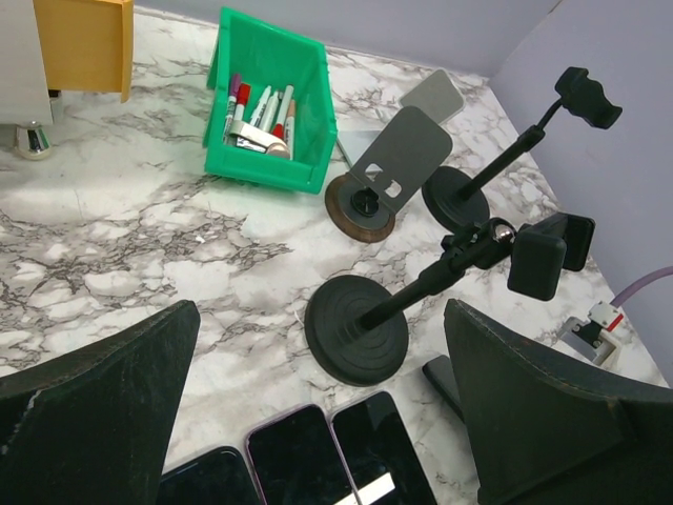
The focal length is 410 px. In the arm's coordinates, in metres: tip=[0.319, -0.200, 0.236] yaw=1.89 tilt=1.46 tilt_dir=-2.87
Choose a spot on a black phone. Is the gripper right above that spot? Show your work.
Black phone: pixel (298, 465)
Spot straight below the gripper: (202, 422)
Offset right in the image: about 0.078 m
Offset up in the image: about -0.027 m
Image right, in the arm's axes = (cos(yaw), sin(yaw)) = (cos(1.89), sin(1.89)) = (-0.314, 0.949)
Image up, in the arm's axes = (-sin(yaw), cos(yaw)) = (-0.949, -0.314)
Move = offset right * image right + offset up * image up = 0.078 * (-0.314, 0.949) + (-0.027) * (-0.949, -0.314) = (0.001, 0.082) m
Goal = tip + move = (0.319, -0.200) + (0.001, 0.082) = (0.320, -0.118) m
Length of the move = sqrt(0.001^2 + 0.082^2) = 0.082 m
Lined up (within 0.02 m)? 0.082 >= 0.02, so no
